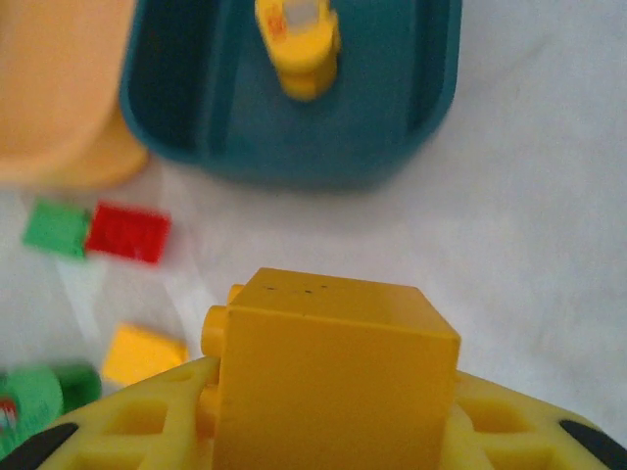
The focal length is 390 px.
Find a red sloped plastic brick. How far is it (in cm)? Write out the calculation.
Position in the image: (131, 234)
Edges: (123, 257), (134, 207)
Apparent span = √((134 - 123)² + (257 - 207)²) = 51 px
True span ≈ 3.0 cm
Distance from the camera = focal length · true span / apparent span = 390 · 3.0 / 51 = 22.9 cm
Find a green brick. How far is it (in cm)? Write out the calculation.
Position in the image: (57, 229)
Edges: (52, 251), (64, 205)
Apparent span = √((64 - 52)² + (251 - 205)²) = 48 px
True span ≈ 2.9 cm
Distance from the camera = focal length · true span / apparent span = 390 · 2.9 / 48 = 23.6 cm
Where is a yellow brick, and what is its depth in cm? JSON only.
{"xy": [140, 354], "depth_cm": 21.4}
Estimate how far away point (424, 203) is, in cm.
22.4
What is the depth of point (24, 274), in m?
0.254
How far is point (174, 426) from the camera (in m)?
0.061
